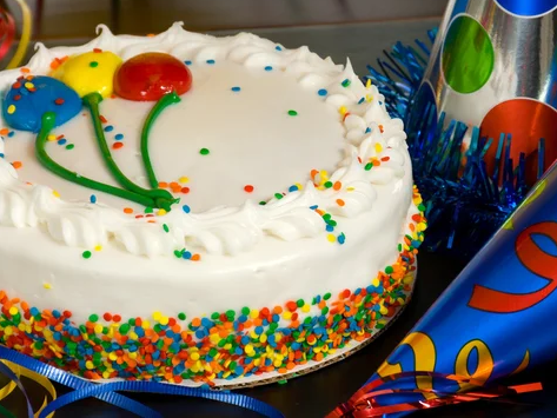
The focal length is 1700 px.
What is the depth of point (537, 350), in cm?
76.1
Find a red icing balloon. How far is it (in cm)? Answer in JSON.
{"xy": [152, 77], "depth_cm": 87.0}
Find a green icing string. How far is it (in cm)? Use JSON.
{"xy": [73, 174], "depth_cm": 80.6}
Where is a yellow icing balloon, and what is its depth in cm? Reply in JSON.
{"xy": [90, 72], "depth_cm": 88.0}
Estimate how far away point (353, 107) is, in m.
0.87
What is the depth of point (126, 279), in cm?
76.6
